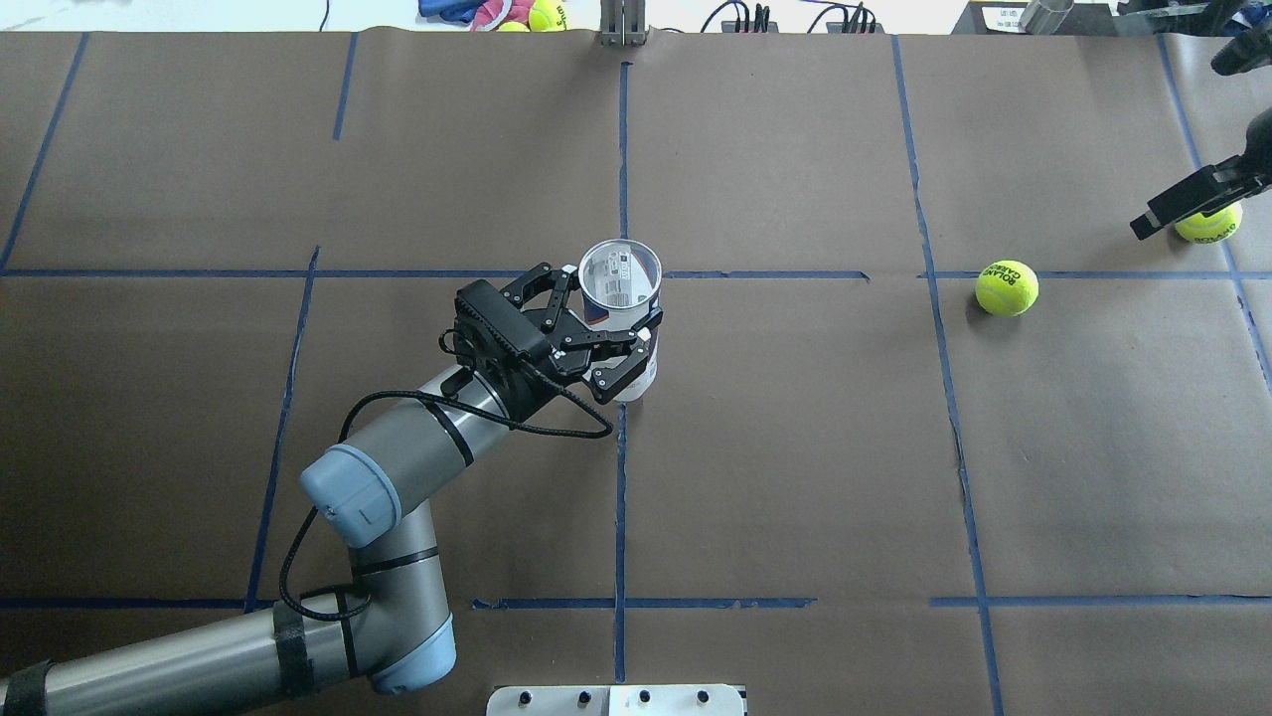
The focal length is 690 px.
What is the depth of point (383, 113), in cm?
97.6
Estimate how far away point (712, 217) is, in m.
0.929
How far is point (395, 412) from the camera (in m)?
0.541
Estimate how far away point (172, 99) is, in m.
0.982
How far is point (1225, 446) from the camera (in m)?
0.823
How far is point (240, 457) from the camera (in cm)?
81.1
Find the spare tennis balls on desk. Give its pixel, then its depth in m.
(545, 15), 1.110 m
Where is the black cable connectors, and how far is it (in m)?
(859, 20), 1.119 m
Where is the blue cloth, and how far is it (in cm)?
(453, 12), 117.7 cm
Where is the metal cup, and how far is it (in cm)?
(1040, 17), 107.9 cm
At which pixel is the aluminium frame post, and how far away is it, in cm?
(621, 21), 99.1 cm
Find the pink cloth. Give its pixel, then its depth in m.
(520, 10), 1.154 m
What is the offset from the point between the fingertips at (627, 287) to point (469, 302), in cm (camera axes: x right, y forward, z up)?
-11.7, -14.1, -2.5
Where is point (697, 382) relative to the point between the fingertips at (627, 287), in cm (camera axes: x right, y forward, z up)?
8.2, 18.1, -9.7
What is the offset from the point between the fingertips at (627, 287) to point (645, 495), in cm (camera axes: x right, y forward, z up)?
1.8, 12.7, -22.5
